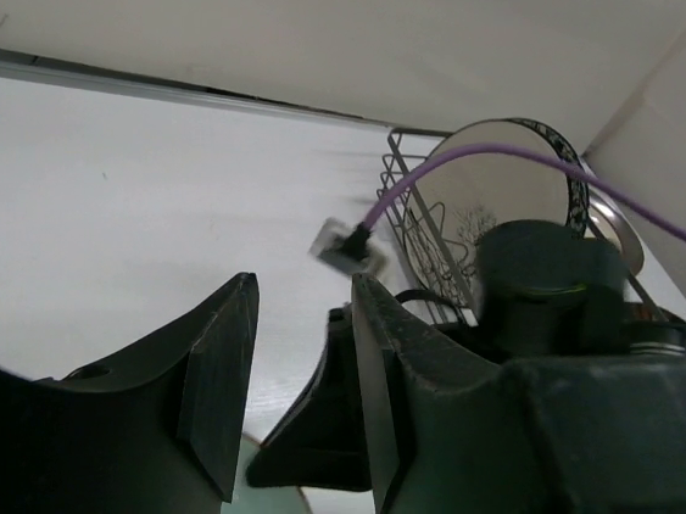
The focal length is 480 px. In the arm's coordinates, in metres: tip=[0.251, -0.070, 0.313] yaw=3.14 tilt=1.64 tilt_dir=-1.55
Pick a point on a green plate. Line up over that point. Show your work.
Green plate: pixel (257, 496)
Spot straight below the gripper: (191, 506)
Offset right in the image ≈ 0.032 m
Offset up in the image ≈ -0.011 m (as if seen from straight overhead; perspective puts the point's pixel above the landing spot)
Image right, in the arm's axes = (cos(yaw), sin(yaw)) = (cos(3.14), sin(3.14)) = (-1.000, 0.002)
Image up, in the arm's axes = (-sin(yaw), cos(yaw)) = (-0.002, -1.000)
Move = offset right × image right + offset up × image up = 0.032 × (-1.000, 0.002) + (-0.011) × (-0.002, -1.000) = (-0.032, 0.011) m
New position = tip + move = (0.251, -0.070) + (-0.032, 0.011) = (0.219, -0.059) m
Distance to move = √((-0.032)² + 0.011²) = 0.034 m
Lined up already (within 0.02 m)? 0.034 ≥ 0.02, so no
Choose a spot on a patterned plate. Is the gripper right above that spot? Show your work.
Patterned plate: pixel (479, 191)
Spot straight below the gripper: (191, 506)
Offset right in the image ≈ 0.246 m
Offset up in the image ≈ 0.298 m
Image right, in the arm's axes = (cos(yaw), sin(yaw)) = (cos(3.14), sin(3.14)) = (-1.000, 0.002)
Image up, in the arm's axes = (-sin(yaw), cos(yaw)) = (-0.002, -1.000)
Move = offset right × image right + offset up × image up = 0.246 × (-1.000, 0.002) + 0.298 × (-0.002, -1.000) = (-0.247, -0.298) m
New position = tip + move = (0.251, -0.070) + (-0.247, -0.298) = (0.004, -0.368) m
Distance to move = √((-0.247)² + (-0.298)²) = 0.387 m
Lined up (within 0.02 m)? 0.387 ≥ 0.02, so no
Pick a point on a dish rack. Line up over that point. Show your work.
Dish rack: pixel (417, 230)
Spot straight below the gripper: (191, 506)
Offset right in the image ≈ 0.209 m
Offset up in the image ≈ 0.298 m
Image right, in the arm's axes = (cos(yaw), sin(yaw)) = (cos(3.14), sin(3.14)) = (-1.000, 0.002)
Image up, in the arm's axes = (-sin(yaw), cos(yaw)) = (-0.002, -1.000)
Move = offset right × image right + offset up × image up = 0.209 × (-1.000, 0.002) + 0.298 × (-0.002, -1.000) = (-0.210, -0.298) m
New position = tip + move = (0.251, -0.070) + (-0.210, -0.298) = (0.041, -0.368) m
Distance to move = √((-0.210)² + (-0.298)²) = 0.365 m
Lined up already (within 0.02 m)? 0.365 ≥ 0.02, so no
